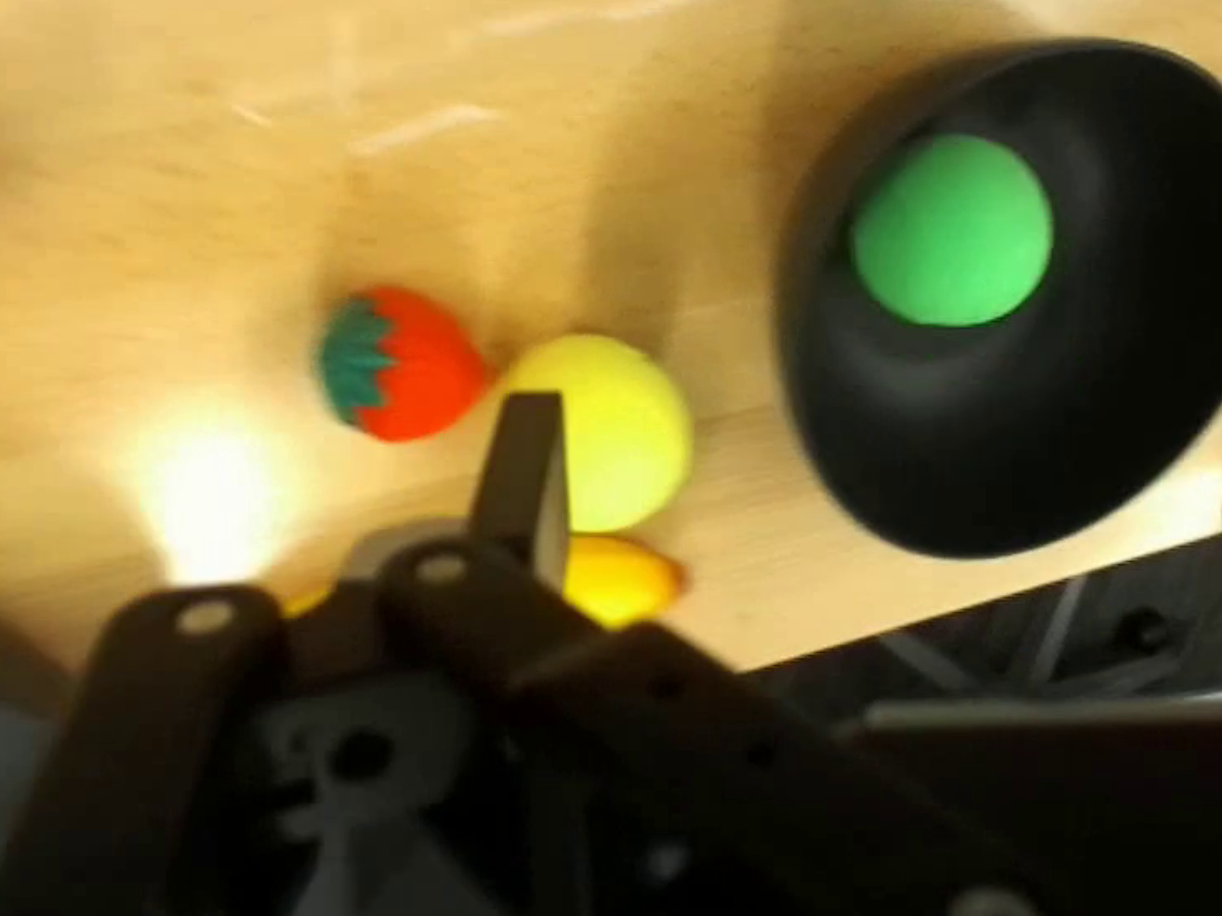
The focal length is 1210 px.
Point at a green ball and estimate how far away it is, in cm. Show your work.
Pixel: (953, 230)
Endpoints: (886, 309), (1027, 167)
Span in the image = √((1027 − 886)² + (309 − 167)²) = 200 px
Actual span ≈ 5.9 cm
Distance = focal length × actual span ÷ span in the image = 1210 × 5.9 ÷ 200 = 35.7 cm
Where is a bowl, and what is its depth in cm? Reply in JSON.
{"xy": [989, 429], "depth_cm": 44.0}
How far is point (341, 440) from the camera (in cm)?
37.9
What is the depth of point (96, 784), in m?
0.084
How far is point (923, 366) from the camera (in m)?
0.431
